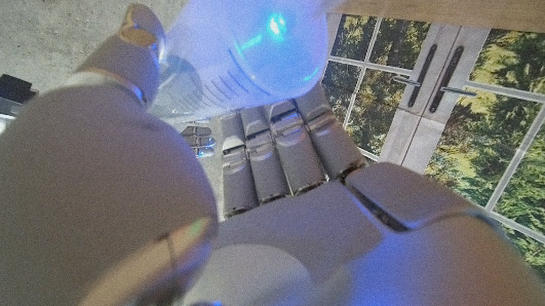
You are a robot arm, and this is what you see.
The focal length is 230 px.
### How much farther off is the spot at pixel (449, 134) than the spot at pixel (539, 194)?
Compared with the spot at pixel (539, 194), the spot at pixel (449, 134) is farther from the lens by 8.3 cm.

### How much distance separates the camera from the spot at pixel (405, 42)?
The spot at pixel (405, 42) lies at roughly 52.9 cm from the camera.

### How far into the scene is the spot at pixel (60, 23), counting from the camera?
The image puts the spot at pixel (60, 23) at a depth of 54.6 cm.

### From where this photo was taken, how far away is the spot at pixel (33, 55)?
Looking through the camera, the spot at pixel (33, 55) is about 53.9 cm away.

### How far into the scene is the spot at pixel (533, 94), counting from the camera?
The range from the camera to the spot at pixel (533, 94) is 39.8 cm.

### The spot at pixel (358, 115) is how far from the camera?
Looking through the camera, the spot at pixel (358, 115) is about 61.8 cm away.

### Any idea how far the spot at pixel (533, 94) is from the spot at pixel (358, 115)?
The spot at pixel (358, 115) lies at a distance from the spot at pixel (533, 94) of about 30.4 cm.

